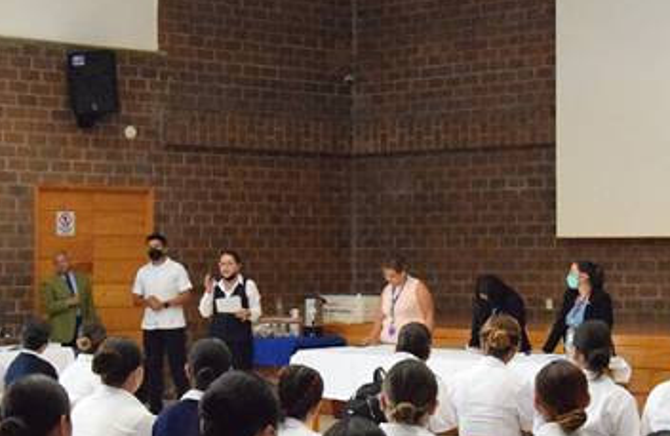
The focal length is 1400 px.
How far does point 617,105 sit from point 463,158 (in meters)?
2.09

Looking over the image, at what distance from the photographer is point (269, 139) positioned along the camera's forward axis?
14.3 m

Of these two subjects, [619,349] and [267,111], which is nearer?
[619,349]

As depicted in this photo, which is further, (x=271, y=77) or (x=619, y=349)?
(x=271, y=77)

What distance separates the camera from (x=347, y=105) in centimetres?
1513

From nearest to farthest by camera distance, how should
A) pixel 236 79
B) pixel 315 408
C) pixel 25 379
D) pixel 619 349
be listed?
pixel 25 379
pixel 315 408
pixel 619 349
pixel 236 79

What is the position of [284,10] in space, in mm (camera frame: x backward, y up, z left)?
(-14489, 2134, 516)

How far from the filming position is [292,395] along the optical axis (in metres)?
5.03

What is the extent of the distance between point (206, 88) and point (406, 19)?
7.58 feet

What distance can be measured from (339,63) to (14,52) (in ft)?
12.7

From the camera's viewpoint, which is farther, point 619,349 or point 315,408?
point 619,349

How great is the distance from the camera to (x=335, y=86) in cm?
1505

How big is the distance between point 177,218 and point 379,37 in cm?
306

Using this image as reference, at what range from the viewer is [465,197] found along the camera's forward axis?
46.5 feet

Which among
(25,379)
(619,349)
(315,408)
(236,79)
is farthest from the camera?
(236,79)

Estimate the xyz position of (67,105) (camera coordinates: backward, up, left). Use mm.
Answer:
(-12877, 1022, 2432)

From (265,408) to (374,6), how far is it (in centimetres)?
1177

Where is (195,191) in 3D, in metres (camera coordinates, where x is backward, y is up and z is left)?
(-13.79, 0.26, 1.37)

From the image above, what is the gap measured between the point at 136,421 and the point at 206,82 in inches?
336

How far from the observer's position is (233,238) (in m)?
14.0

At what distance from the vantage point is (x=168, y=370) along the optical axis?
12575 millimetres

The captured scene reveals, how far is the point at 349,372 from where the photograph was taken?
1020cm

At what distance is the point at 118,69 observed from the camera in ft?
43.3
